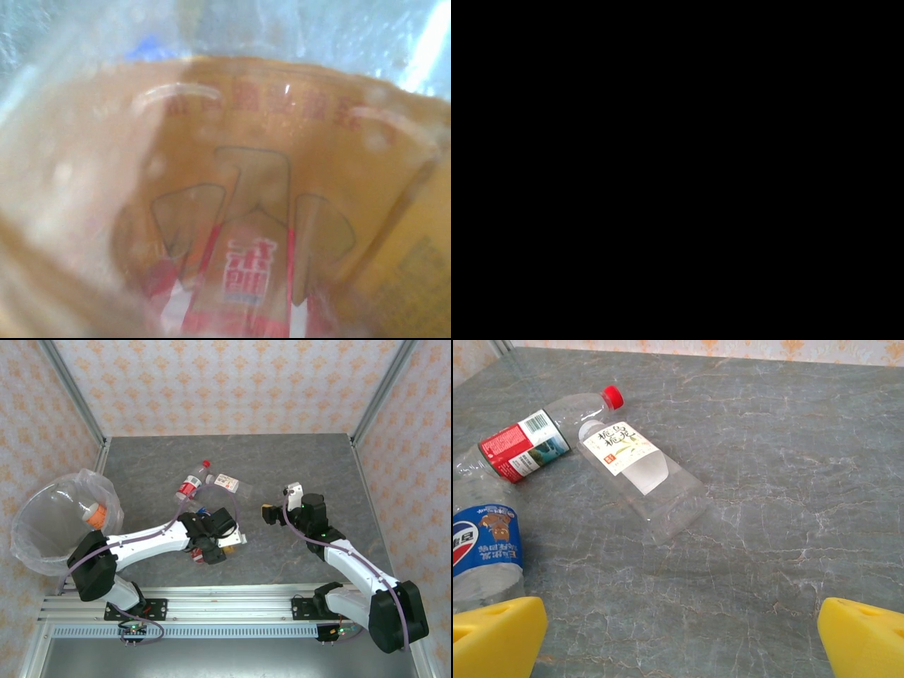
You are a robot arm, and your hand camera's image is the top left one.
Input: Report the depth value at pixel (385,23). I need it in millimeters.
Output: 131
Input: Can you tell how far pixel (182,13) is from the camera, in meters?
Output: 0.145
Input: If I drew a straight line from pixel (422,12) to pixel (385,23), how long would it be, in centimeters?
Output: 1.5
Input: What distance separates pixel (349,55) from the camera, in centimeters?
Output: 13.5
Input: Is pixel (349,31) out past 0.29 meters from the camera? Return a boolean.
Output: false
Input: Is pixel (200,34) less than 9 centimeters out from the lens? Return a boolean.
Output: false
